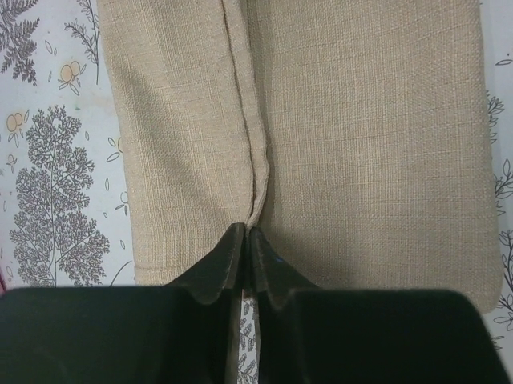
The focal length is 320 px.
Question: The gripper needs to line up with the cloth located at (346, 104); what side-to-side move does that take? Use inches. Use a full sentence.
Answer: The lateral shift required before the jaws line up with the cloth located at (346, 104) is 1.7 in to the right.

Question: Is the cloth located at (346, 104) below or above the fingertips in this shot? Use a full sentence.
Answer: In the shot, the cloth located at (346, 104) is above the fingertips.

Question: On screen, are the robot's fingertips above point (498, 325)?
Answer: Yes.

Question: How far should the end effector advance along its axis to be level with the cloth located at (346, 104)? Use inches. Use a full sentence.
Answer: The gripper's remaining advance to be level with the cloth located at (346, 104) is 1.4 in.

